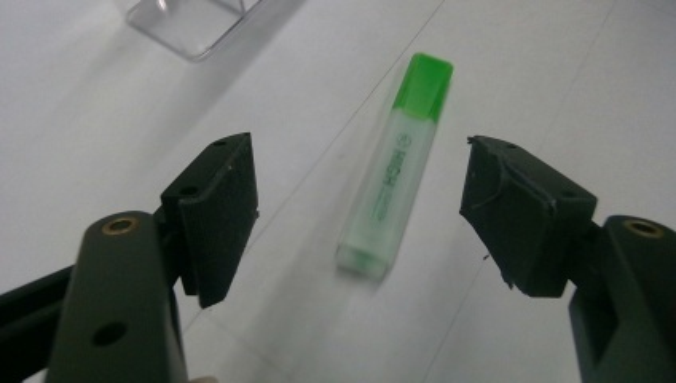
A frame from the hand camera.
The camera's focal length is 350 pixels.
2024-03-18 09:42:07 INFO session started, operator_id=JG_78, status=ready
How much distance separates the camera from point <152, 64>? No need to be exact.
Roughly 8 in
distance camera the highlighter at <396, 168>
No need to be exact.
Roughly 6 in
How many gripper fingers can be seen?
Two
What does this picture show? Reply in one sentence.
A highlighter with a green cap lies on a white surface between two dark gripper fingers.
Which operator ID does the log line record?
JG_78
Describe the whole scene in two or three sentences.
Two dark gripper fingers reach in from the left and right sides over a white surface with thin lines on it. Between them lies a highlighter with a bright green cap and a pale, translucent body. Part of a clear plastic object is visible at the top left.
